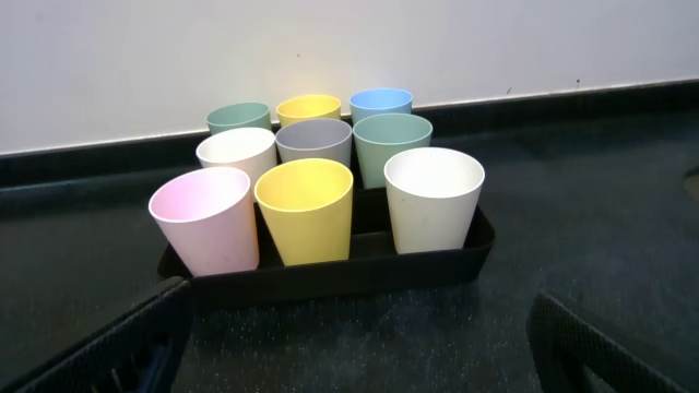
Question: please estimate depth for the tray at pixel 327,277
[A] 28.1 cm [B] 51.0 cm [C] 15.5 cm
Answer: [A] 28.1 cm

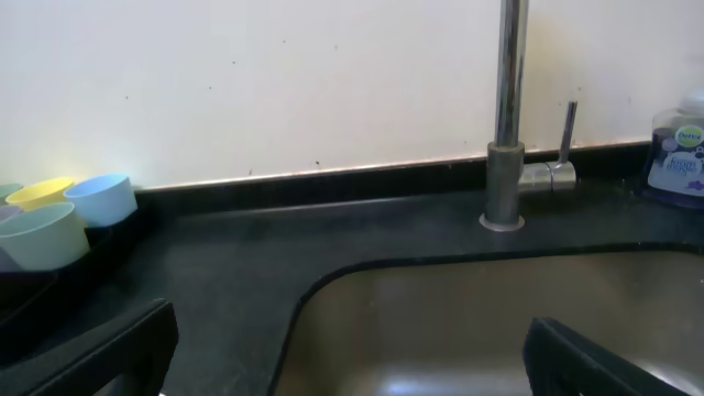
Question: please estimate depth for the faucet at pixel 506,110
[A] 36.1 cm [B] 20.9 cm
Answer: [A] 36.1 cm

